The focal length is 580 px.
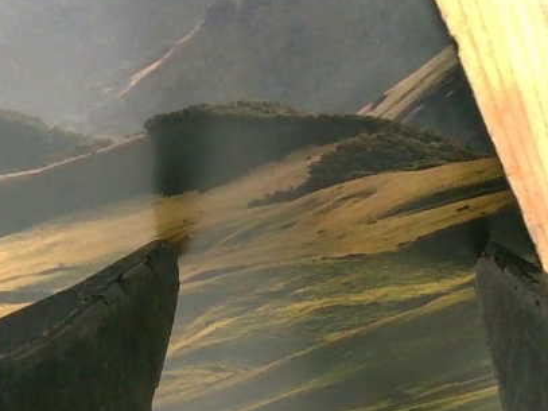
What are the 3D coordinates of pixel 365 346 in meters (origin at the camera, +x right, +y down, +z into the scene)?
(0.028, 0.043, 0.177)

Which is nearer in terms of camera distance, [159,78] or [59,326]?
[59,326]

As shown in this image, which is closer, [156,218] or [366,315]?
[156,218]

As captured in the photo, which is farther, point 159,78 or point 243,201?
point 243,201

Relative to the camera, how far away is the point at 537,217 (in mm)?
135

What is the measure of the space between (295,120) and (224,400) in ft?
0.38

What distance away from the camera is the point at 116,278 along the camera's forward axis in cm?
11.8

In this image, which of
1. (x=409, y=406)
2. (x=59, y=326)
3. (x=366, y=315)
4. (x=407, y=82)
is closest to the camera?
(x=59, y=326)

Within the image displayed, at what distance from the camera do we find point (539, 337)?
101 mm

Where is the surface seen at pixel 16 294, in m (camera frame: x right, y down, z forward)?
(-0.070, 0.024, 0.169)

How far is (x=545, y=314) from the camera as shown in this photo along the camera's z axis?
97 mm

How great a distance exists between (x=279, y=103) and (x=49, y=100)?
0.05 meters

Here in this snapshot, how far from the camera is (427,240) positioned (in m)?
0.15

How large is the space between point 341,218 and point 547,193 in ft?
0.16

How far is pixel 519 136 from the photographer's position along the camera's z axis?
0.12m

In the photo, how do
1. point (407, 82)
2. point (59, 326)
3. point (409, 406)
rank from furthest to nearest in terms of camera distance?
1. point (409, 406)
2. point (407, 82)
3. point (59, 326)

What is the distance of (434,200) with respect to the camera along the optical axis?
0.448 ft

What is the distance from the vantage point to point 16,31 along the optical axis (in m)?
0.12

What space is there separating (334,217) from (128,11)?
0.215 ft

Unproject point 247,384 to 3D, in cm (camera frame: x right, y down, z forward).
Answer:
(-0.8, 5.8, 19.4)

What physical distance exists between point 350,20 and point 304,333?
0.10 metres

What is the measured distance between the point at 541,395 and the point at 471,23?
6.9 centimetres

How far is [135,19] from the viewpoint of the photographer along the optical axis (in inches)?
4.41
